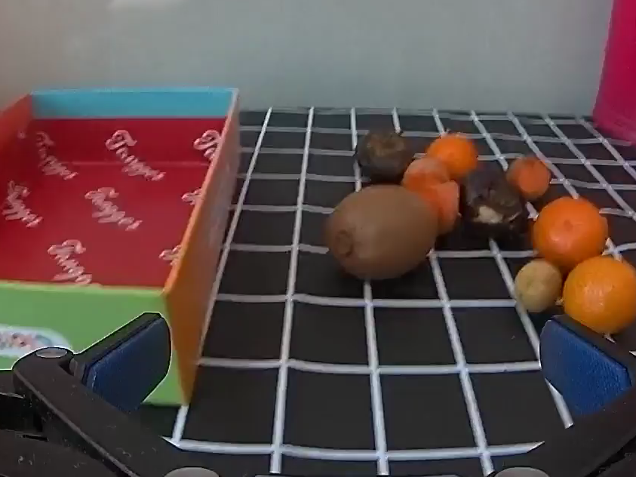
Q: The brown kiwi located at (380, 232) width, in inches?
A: 2.2 in
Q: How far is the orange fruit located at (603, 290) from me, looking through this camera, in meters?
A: 0.244 m
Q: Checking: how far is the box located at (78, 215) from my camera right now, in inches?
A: 12.9 in
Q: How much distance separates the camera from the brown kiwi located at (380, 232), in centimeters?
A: 27.6 cm
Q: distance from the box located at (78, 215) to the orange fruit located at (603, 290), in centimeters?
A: 30.5 cm
